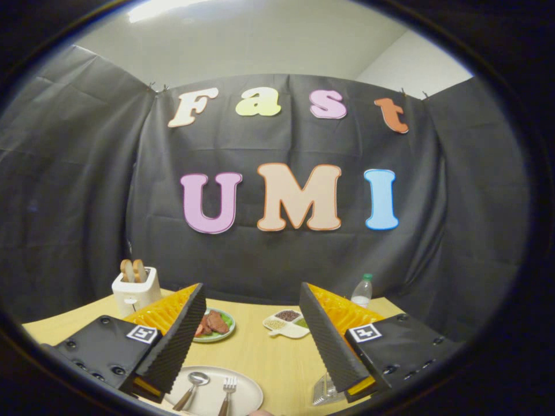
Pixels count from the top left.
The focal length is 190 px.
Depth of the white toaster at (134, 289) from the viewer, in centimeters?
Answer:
About 37.7 centimeters
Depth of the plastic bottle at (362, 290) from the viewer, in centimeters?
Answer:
About 48.1 centimeters
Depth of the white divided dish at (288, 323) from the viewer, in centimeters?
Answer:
About 51.6 centimeters
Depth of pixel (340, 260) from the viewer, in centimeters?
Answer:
About 78.9 centimeters
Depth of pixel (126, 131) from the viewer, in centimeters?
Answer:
About 74.5 centimeters
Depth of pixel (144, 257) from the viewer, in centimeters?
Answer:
About 78.3 centimeters
